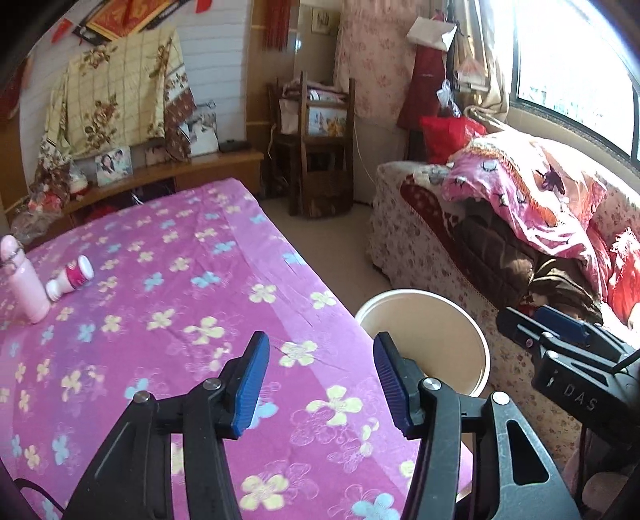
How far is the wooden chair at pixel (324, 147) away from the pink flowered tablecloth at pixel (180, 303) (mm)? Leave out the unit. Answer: 1352
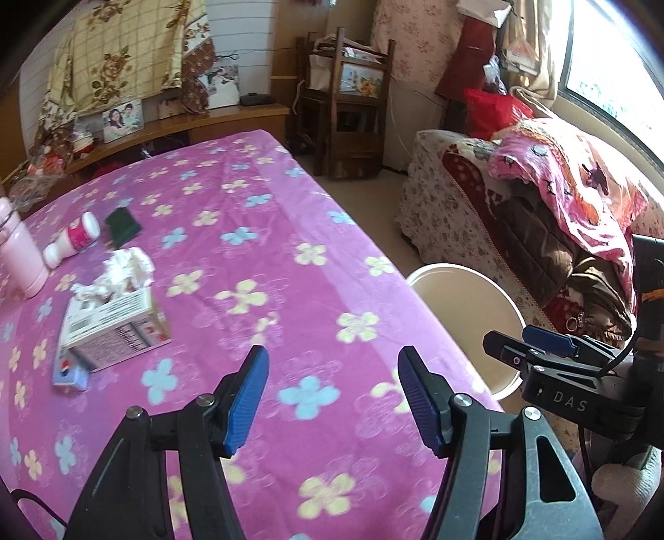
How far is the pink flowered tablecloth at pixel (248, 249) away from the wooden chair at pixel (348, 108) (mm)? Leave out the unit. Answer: 1287
